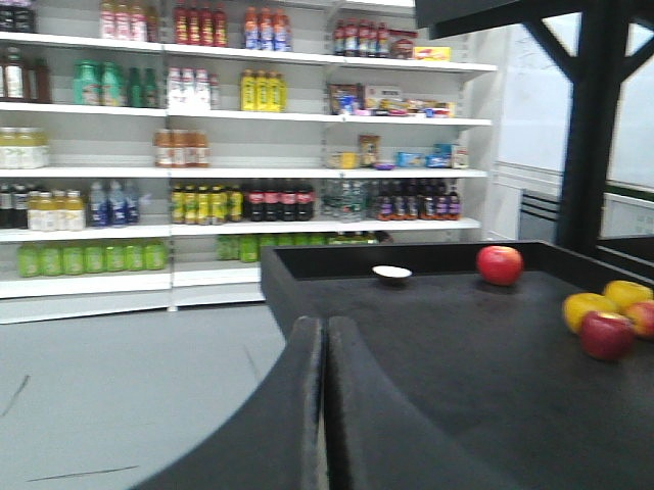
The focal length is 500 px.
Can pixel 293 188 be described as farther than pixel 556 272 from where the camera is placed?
Yes

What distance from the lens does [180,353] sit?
2125 millimetres

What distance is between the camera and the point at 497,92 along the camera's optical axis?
2.941 m

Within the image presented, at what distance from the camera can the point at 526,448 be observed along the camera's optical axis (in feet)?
1.884

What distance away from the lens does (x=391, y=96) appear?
9.597ft

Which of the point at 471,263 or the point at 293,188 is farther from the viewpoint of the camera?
the point at 293,188

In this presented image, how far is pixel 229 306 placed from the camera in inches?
103.60

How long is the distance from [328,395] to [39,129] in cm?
271.7

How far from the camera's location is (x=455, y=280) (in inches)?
44.91

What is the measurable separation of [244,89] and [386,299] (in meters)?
1.825

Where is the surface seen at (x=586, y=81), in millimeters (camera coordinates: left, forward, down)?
(-586, 1141, -335)

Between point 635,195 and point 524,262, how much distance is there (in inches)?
32.80

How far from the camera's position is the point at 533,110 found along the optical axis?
2278 mm

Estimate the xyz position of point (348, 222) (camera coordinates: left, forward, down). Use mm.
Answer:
(-138, 2838, -45)

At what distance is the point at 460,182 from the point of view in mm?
3176

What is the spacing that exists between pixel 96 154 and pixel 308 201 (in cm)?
111.5

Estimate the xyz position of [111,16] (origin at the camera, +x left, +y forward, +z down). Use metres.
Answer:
(0.966, 2.327, -0.974)

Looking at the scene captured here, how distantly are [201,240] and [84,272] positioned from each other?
0.613m

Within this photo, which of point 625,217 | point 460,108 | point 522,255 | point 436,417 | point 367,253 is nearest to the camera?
point 436,417

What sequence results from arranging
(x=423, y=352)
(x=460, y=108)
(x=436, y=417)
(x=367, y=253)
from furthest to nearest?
(x=460, y=108) → (x=367, y=253) → (x=423, y=352) → (x=436, y=417)

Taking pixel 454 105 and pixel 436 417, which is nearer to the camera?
pixel 436 417

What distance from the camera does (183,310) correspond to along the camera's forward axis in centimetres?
256.1

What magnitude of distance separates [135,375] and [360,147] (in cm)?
174.6
